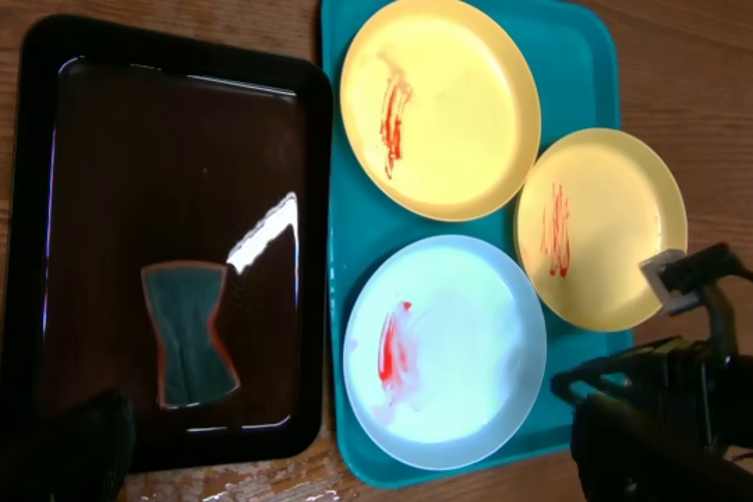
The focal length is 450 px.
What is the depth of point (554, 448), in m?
0.41
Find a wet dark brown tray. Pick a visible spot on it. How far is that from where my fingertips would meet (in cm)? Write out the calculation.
Where the fingertips would meet: at (349, 412), depth ≈ 9.5 cm
Wet dark brown tray: at (175, 126), depth ≈ 31.4 cm
Ahead = object depth − fingertip depth = 31.4 − 9.5 = 21.9 cm
Right of the fingertips ≈ -12.4 cm
Down from the fingertips ≈ -12.1 cm
Total distance = √(ahead² + right² + down²) = √(21.9² + (-12.4)² + (-12.1)²) = 27.9 cm
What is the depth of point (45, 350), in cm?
28.5
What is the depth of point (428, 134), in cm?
38.2
